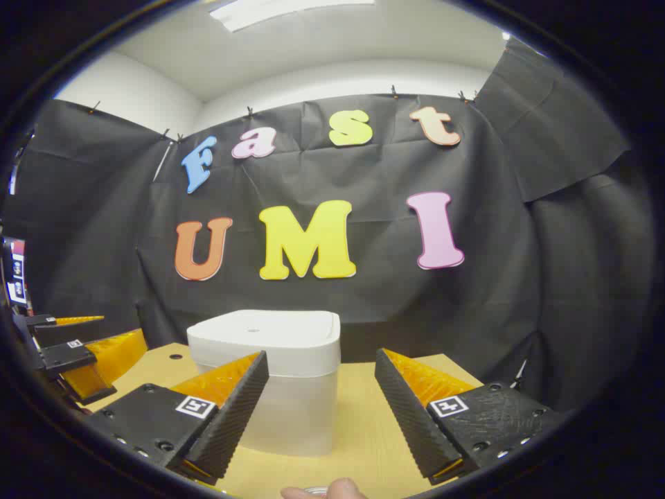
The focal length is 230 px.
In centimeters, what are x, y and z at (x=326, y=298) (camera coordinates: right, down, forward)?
(-1.9, 18.7, 72.7)

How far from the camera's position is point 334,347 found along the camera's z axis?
0.758 ft

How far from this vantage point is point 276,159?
850 millimetres

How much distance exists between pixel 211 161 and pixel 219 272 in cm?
66.2

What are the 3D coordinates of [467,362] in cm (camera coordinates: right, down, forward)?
(51.4, 47.1, 60.4)

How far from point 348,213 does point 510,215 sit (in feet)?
2.02

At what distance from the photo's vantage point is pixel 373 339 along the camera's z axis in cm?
67.3

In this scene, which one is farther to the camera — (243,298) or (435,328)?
(243,298)

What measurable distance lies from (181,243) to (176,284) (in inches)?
8.53

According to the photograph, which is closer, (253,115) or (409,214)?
(409,214)

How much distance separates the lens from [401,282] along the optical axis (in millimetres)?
676

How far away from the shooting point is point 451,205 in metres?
0.67

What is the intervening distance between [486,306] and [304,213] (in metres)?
0.77

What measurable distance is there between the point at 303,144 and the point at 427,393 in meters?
1.00

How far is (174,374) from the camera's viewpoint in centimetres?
45.6

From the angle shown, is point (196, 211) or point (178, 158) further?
point (178, 158)

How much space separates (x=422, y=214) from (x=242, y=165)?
79.9 centimetres

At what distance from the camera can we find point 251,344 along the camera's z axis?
0.686 ft

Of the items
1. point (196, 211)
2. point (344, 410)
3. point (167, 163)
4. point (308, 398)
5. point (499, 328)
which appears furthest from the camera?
point (167, 163)

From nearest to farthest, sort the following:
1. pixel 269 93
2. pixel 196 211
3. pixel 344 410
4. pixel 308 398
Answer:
pixel 308 398 < pixel 344 410 < pixel 196 211 < pixel 269 93

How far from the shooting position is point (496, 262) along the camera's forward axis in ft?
2.02

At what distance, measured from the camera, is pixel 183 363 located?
55.1 cm

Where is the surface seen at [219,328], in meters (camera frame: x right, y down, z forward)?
(-0.151, 0.121, 0.251)
